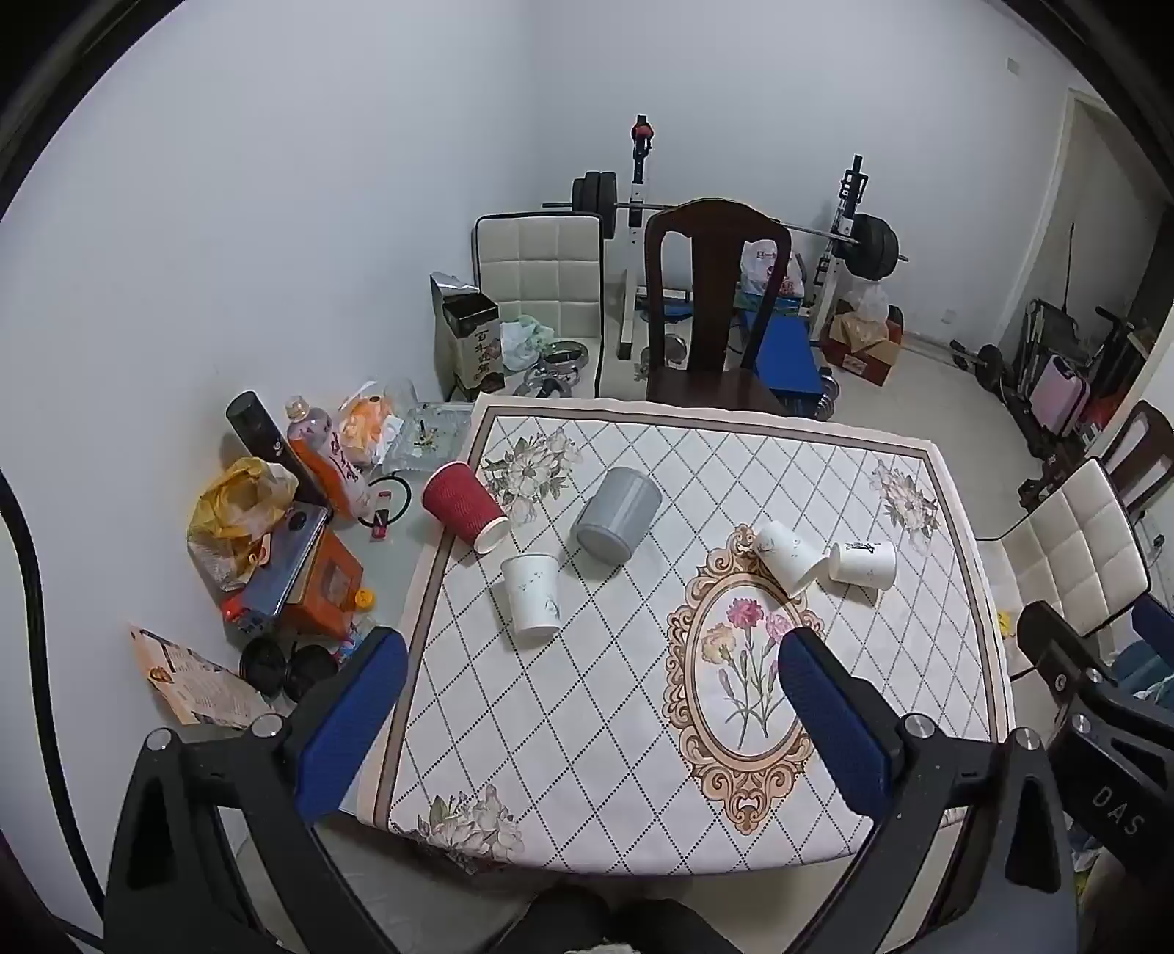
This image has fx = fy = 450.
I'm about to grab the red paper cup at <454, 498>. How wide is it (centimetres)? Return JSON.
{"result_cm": 7.3}
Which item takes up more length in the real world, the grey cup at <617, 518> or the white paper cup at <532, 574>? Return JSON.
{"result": "grey cup"}
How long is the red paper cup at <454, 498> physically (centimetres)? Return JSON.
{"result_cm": 12.6}
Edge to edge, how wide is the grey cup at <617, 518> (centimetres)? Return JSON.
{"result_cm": 8.1}
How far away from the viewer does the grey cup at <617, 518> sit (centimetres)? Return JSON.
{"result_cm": 54.5}
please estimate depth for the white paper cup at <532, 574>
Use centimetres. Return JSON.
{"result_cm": 51.1}
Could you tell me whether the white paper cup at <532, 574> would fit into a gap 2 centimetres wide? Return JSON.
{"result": false}
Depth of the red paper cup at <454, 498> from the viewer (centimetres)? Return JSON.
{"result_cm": 56.6}
